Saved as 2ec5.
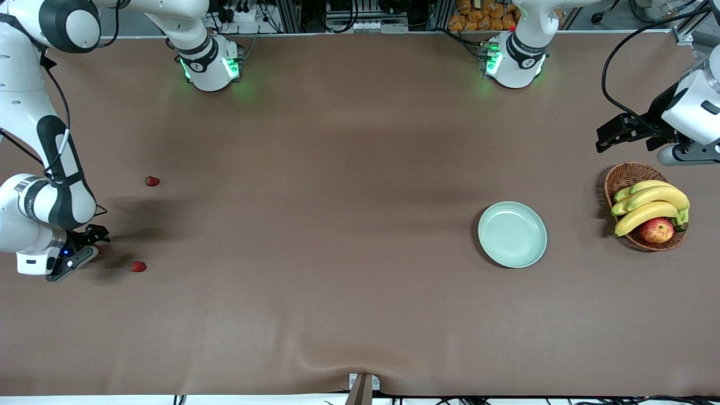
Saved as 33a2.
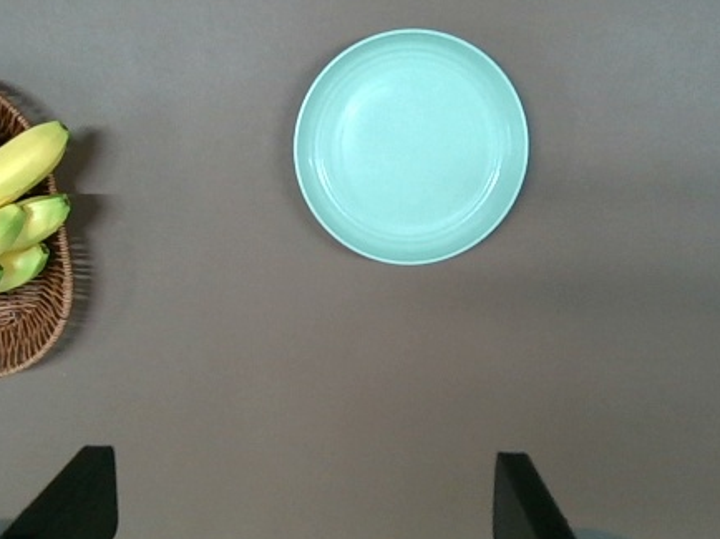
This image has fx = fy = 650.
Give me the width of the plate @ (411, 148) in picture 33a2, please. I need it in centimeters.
20.0
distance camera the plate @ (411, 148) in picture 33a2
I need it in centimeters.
56.6
